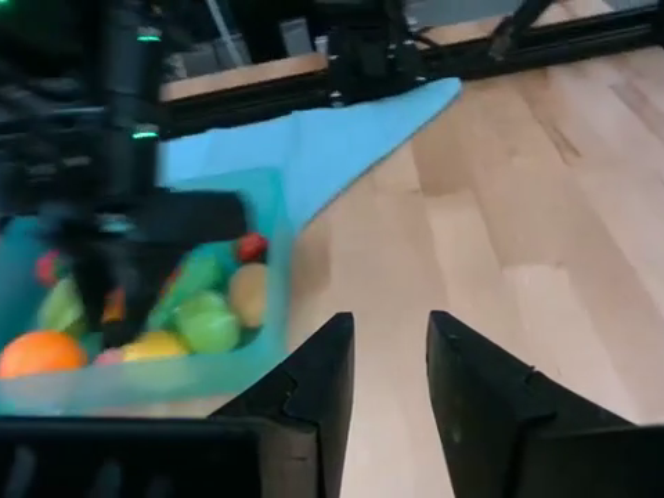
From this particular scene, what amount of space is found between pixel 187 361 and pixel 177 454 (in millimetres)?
265

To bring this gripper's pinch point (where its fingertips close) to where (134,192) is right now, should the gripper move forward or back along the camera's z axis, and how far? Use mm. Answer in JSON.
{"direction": "forward", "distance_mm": 144}

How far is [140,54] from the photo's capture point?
0.255 metres

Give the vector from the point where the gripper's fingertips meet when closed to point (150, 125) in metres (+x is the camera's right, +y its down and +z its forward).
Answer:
(-0.118, -0.091, 0.151)

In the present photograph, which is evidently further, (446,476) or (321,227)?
(321,227)

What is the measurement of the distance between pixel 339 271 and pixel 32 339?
9.37 inches

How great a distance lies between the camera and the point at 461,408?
7.9cm

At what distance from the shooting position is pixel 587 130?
445mm

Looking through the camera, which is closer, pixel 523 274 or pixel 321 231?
pixel 523 274

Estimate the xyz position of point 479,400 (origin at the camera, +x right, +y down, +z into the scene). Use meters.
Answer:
(0.024, 0.025, 0.071)

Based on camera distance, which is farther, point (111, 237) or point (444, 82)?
point (444, 82)

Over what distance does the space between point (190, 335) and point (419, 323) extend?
0.551 ft

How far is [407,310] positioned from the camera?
0.346 m

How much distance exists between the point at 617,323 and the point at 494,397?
0.971 ft

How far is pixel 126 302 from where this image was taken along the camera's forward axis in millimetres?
286

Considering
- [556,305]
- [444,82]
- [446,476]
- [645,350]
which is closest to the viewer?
[446,476]

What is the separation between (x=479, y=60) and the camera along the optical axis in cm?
54.1

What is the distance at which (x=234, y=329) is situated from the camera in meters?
0.333

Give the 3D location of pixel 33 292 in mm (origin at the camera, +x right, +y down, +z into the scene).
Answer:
(-272, 40, 417)

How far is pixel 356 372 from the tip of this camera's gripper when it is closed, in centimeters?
22.1

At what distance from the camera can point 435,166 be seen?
1.491 ft

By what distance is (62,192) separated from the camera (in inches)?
9.77

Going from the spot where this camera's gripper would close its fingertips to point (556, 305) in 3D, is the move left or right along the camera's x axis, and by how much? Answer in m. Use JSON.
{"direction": "right", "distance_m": 0.150}

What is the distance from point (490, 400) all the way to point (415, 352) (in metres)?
0.261

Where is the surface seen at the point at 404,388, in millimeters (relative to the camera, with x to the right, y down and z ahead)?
(50, 95, 304)

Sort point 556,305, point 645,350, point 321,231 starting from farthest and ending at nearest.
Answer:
point 321,231 → point 556,305 → point 645,350
